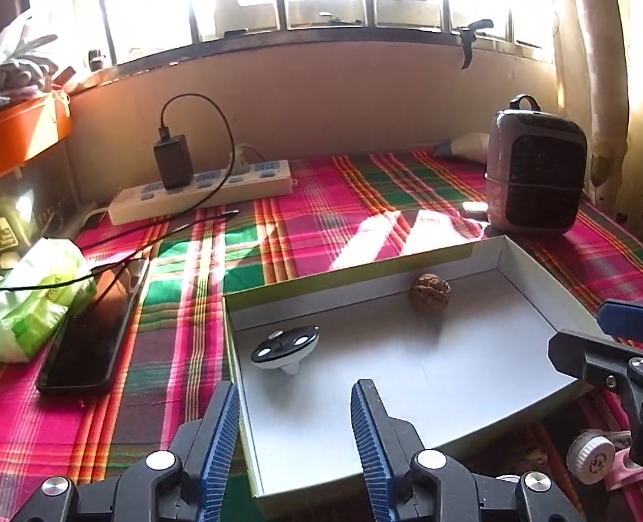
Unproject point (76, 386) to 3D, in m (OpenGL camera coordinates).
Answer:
(-0.174, -0.086, -0.205)

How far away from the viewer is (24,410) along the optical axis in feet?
0.635

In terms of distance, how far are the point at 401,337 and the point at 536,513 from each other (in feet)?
0.642

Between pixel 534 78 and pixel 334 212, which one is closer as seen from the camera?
pixel 334 212

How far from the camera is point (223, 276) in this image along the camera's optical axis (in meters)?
0.319

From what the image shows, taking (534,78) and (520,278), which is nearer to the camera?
(520,278)

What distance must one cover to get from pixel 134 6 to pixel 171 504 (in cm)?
63.9

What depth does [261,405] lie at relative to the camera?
204mm

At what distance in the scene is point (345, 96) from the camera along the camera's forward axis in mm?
550

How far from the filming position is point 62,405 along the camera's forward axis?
201mm

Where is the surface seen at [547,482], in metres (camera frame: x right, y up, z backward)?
(0.054, -0.049, -0.060)

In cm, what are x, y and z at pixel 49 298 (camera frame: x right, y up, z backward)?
(-24.9, -2.8, -26.4)

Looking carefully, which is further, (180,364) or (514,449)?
(180,364)

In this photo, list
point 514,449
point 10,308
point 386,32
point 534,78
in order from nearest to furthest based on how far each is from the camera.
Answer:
point 514,449 < point 10,308 < point 386,32 < point 534,78

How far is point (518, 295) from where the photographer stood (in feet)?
0.904

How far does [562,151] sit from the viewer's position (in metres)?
0.297

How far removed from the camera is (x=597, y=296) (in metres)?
0.271

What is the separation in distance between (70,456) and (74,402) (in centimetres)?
4.7

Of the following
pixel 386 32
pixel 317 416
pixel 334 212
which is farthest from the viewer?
pixel 386 32

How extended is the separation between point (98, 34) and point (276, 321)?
1.831 feet

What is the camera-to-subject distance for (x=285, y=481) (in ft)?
0.537

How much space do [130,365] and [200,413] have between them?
7.8cm
